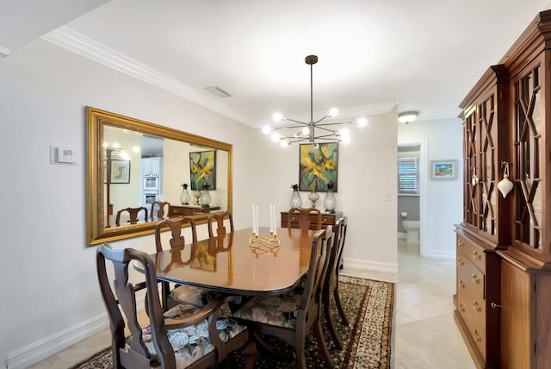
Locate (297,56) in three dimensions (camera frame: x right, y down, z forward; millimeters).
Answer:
(207, -1207, 2404)

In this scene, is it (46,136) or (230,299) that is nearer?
(230,299)

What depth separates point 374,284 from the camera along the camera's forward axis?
3.27 metres

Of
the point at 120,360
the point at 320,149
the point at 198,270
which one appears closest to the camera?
the point at 120,360

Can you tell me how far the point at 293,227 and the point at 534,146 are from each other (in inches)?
123

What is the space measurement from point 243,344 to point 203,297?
1.59ft

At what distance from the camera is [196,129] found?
348cm

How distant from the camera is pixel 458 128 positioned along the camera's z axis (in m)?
4.48

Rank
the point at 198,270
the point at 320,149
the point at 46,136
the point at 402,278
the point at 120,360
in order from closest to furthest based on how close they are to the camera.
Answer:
1. the point at 120,360
2. the point at 198,270
3. the point at 46,136
4. the point at 402,278
5. the point at 320,149

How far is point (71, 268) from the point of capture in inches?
82.4

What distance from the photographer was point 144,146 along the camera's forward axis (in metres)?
2.79

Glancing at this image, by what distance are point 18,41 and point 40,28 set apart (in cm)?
30

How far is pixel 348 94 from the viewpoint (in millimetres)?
3408

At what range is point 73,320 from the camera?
211 centimetres

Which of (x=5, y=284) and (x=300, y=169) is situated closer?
(x=5, y=284)

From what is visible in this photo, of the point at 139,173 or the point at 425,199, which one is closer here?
the point at 139,173

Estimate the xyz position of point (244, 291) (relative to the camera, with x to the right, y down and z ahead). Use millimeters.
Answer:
(-160, 561, 1334)

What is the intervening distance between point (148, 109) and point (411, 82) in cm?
303

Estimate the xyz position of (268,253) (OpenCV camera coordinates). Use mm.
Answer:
(-58, 554, 2035)

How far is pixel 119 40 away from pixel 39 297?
2.14m

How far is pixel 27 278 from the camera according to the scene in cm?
185

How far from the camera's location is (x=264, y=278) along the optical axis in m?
1.50

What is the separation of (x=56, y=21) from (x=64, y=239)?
1.57 meters
